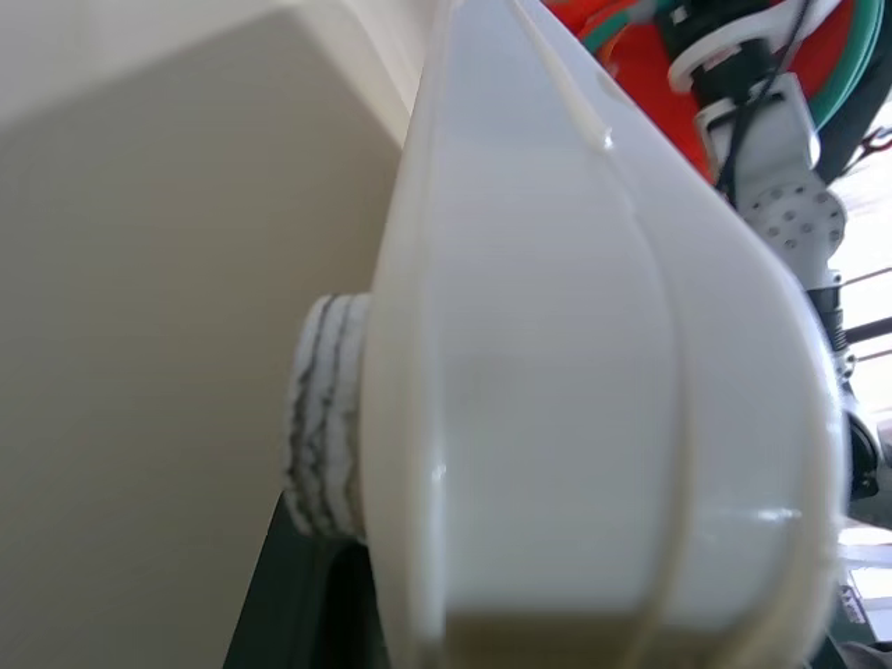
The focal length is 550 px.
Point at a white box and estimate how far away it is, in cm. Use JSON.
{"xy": [584, 363], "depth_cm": 6.6}
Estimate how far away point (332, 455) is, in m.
0.066
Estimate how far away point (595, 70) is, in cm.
8.7
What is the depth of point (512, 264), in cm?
6.9
